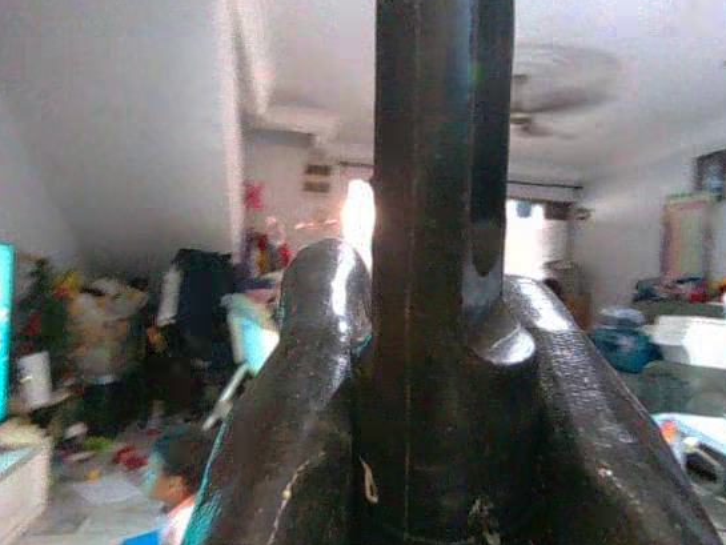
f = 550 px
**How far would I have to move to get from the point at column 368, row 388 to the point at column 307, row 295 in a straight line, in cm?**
2.0 cm.

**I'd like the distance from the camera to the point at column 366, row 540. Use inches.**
2.5 in.

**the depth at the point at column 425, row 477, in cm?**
6.1 cm.

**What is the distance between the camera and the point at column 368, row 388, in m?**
0.064 m.

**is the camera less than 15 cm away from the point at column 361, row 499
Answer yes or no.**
Yes.

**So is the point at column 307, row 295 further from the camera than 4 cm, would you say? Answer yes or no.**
Yes.

